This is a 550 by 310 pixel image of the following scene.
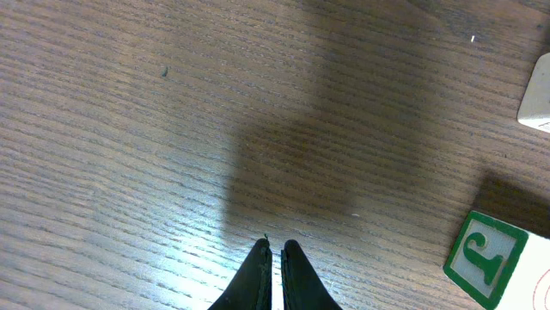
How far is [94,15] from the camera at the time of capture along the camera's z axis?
11.5cm

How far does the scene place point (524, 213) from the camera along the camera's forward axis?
0.384 feet

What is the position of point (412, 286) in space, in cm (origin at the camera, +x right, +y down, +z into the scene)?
(5.8, 5.6, 11.9)

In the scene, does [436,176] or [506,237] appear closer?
[506,237]

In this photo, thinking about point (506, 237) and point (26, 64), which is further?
point (26, 64)

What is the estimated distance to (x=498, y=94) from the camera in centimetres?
11.5

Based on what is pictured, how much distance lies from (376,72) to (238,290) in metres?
0.097

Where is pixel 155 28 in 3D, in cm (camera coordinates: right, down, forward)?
(-5.1, -5.2, 11.5)

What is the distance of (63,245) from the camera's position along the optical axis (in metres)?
0.120

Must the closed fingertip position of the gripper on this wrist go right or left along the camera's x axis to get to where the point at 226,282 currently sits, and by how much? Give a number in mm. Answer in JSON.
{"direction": "left", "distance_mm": 21}

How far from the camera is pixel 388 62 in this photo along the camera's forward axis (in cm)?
11.4

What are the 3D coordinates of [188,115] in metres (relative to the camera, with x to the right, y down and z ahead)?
(-0.037, -0.017, 0.117)

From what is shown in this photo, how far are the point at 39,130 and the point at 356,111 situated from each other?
134 mm

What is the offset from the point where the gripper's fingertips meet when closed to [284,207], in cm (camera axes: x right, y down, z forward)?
(0.4, -1.2, 2.3)

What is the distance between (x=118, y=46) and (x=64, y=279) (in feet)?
0.339

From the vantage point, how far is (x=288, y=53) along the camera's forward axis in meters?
0.115

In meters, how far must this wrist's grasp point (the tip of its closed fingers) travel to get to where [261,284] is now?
0.027

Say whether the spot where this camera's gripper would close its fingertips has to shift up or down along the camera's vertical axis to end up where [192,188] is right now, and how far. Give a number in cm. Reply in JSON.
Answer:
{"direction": "up", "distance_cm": 2.0}

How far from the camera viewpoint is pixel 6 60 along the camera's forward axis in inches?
4.57

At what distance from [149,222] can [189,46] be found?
7.6cm

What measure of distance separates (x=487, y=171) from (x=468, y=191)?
0.037 ft

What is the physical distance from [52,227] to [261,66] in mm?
114

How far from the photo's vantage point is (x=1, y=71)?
11.6 centimetres

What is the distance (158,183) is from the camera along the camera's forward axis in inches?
4.65
